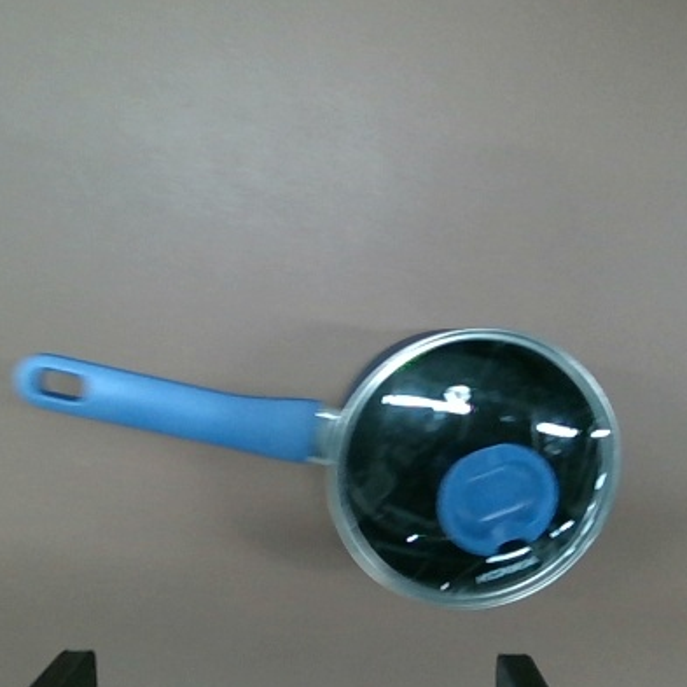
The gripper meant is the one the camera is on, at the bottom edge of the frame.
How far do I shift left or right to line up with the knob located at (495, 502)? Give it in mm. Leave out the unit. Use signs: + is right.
+91
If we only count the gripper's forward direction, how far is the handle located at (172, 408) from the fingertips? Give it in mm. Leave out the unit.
216
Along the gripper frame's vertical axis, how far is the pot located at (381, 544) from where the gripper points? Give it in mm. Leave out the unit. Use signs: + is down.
+40
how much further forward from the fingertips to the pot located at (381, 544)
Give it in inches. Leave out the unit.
9.5
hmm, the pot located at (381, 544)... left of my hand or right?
right
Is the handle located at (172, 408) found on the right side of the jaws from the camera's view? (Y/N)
N
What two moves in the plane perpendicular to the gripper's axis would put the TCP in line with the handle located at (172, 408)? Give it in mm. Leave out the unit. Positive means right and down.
-84, -44
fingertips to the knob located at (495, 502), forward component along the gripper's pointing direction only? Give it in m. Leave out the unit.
0.193
